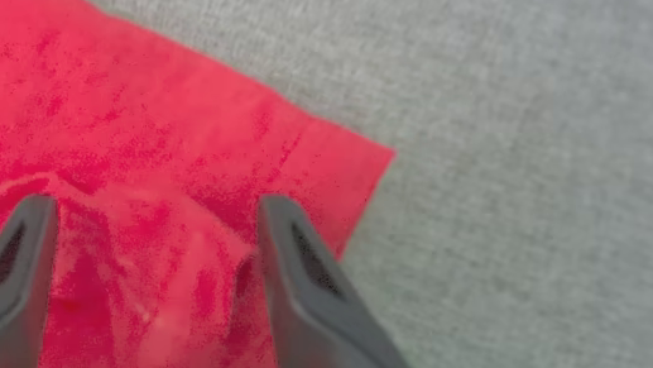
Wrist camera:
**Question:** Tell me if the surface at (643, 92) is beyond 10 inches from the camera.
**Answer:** no

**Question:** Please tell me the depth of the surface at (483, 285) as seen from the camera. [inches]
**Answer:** approximately 5.7 inches

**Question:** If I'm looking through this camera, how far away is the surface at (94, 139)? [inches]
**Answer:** approximately 5.0 inches

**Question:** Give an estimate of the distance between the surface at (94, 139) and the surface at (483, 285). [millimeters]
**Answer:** approximately 88 millimeters

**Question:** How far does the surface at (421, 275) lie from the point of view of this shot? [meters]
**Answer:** approximately 0.141 meters

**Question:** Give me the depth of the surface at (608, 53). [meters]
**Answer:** approximately 0.155 meters

